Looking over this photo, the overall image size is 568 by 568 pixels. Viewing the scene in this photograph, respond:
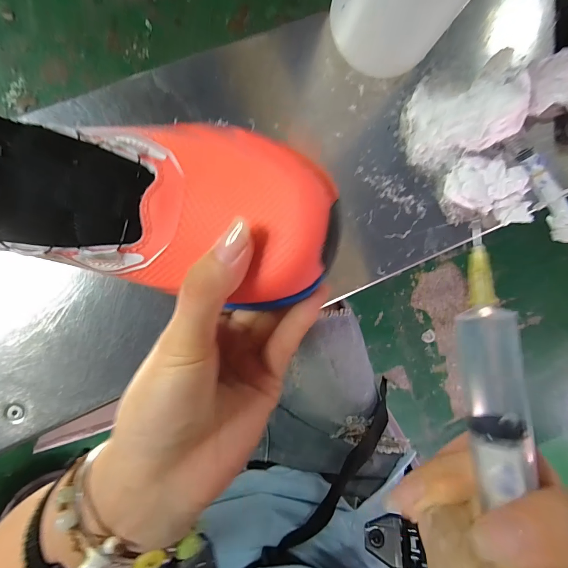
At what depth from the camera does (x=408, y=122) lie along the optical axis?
0.923ft

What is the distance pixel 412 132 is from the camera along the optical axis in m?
0.28

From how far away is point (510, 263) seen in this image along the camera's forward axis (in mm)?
1147

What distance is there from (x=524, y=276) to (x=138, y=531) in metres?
1.36

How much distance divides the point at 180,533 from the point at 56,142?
7.02 inches

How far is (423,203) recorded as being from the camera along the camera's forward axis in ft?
0.95

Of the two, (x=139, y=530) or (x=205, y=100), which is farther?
(x=205, y=100)

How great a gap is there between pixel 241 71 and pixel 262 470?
1.300 ft

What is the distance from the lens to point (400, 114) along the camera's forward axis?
0.29m

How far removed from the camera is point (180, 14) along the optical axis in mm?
290

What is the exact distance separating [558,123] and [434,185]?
0.15m

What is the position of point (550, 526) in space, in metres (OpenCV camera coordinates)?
(0.067, 0.061, 0.080)

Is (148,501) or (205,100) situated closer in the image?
(148,501)

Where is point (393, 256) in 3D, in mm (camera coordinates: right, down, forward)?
(100, -25, 290)

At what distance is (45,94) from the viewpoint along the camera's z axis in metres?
0.27

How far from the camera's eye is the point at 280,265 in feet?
0.40

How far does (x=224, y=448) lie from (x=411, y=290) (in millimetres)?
1033

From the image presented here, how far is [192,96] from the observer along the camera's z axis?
263 millimetres

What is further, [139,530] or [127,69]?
[127,69]

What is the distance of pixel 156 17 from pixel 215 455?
358 mm

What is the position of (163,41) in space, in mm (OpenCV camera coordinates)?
(-110, -221, 289)

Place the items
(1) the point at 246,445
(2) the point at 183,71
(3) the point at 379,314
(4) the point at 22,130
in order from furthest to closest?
(3) the point at 379,314 > (2) the point at 183,71 > (1) the point at 246,445 > (4) the point at 22,130

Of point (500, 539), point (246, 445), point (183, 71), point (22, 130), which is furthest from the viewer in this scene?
point (183, 71)
